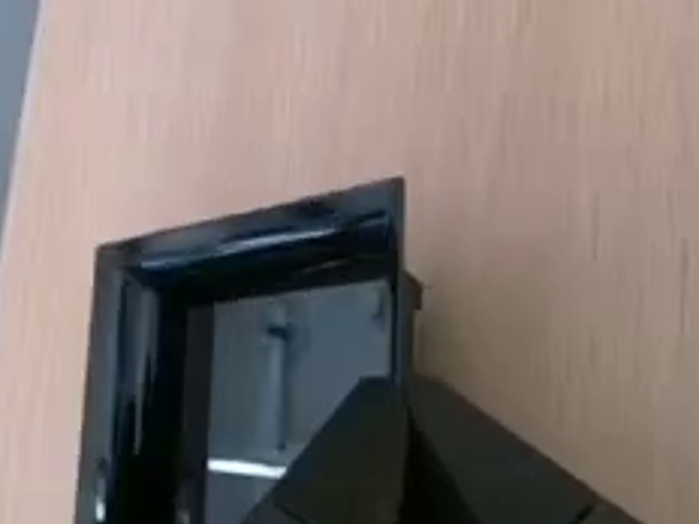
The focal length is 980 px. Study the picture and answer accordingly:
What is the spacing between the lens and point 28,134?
19.8 centimetres

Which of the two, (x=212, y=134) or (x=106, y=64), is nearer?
(x=212, y=134)

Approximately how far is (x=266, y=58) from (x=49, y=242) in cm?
5.8

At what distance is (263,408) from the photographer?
13.1cm

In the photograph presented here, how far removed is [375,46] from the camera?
0.496 ft

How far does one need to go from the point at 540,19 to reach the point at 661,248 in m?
0.037

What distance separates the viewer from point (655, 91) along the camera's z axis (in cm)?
12.4

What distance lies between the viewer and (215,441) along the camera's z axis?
134 mm

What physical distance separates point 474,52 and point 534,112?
14 mm

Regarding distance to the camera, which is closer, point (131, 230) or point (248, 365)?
point (248, 365)

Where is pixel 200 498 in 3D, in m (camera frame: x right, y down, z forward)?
(-0.021, 0.033, 0.134)

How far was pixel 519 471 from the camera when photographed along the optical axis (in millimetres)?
80

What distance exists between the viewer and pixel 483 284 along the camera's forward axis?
0.132 metres

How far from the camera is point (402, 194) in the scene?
0.119m

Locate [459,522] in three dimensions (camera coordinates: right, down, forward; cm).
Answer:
(0.8, 2.0, 7.6)

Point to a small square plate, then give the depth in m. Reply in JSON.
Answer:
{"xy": [236, 386], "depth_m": 0.134}

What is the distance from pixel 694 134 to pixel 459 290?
1.42 inches

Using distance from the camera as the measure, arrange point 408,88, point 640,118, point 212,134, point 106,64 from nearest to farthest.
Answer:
point 640,118 < point 408,88 < point 212,134 < point 106,64
